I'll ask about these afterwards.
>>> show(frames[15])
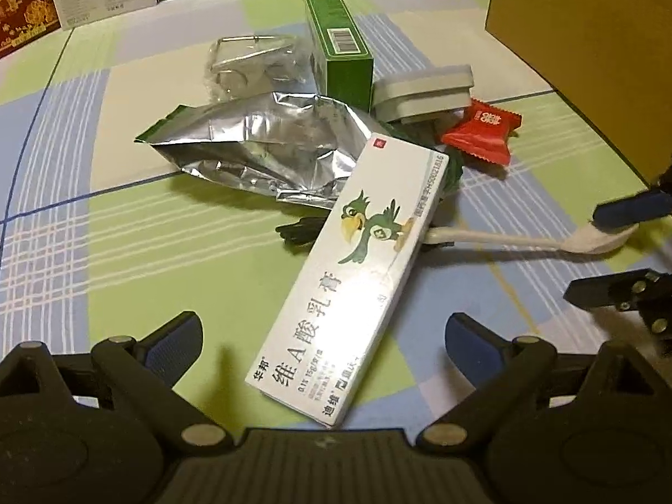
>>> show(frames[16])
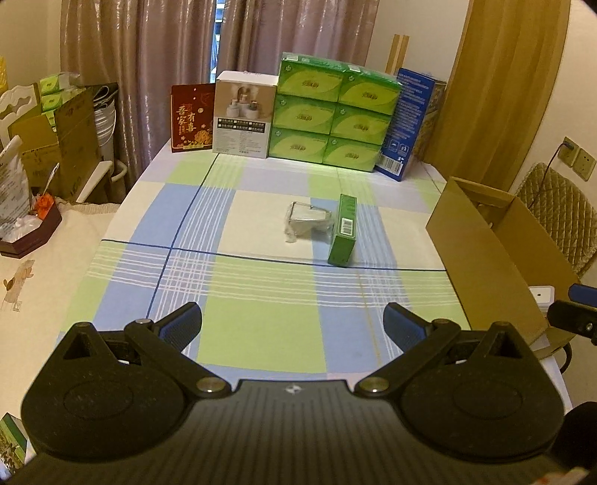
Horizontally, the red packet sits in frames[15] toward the right.
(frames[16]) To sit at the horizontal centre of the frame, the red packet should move right.
